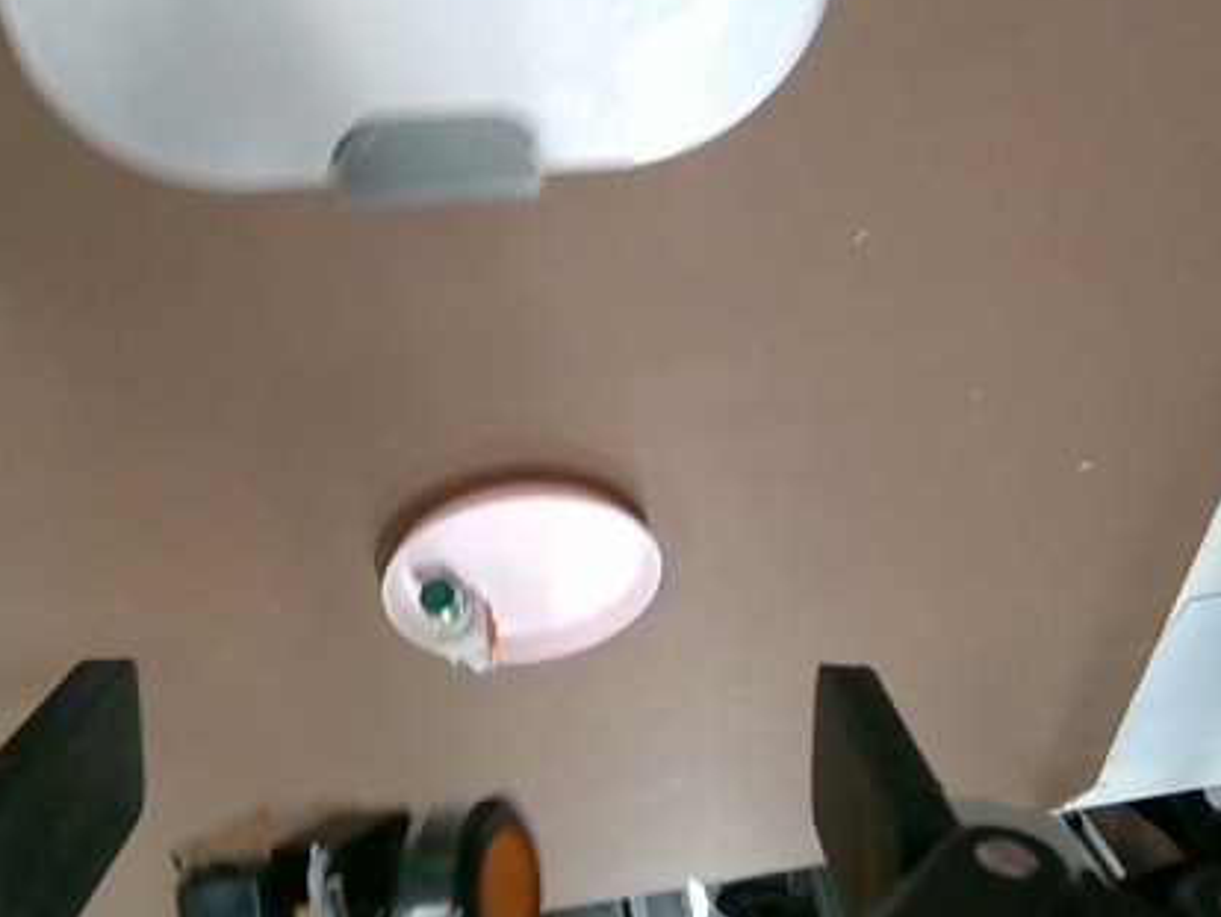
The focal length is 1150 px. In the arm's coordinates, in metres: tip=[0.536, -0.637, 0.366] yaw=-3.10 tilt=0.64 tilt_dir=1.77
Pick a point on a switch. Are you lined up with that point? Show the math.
Switch: pixel (488, 891)
Spot straight below the gripper: (415, 21)
Error right in the image ≈ -0.003 m
Error up in the image ≈ -0.163 m
Image right, in the arm's axes = (cos(yaw), sin(yaw)) = (cos(-3.10), sin(-3.10)) = (-0.999, -0.042)
Image up, in the arm's axes = (-sin(yaw), cos(yaw)) = (0.042, -0.999)
Move = error right × image right + error up × image up = -0.003 × (-0.999, -0.042) + (-0.163) × (0.042, -0.999) = (-0.004, 0.163) m
Target = tip + move = (0.536, -0.637) + (-0.004, 0.163) = (0.532, -0.474) m
Distance to move = √((-0.004)² + 0.163²) = 0.163 m
Lined up (within 0.02 m)? 0.163 ≥ 0.02, so no
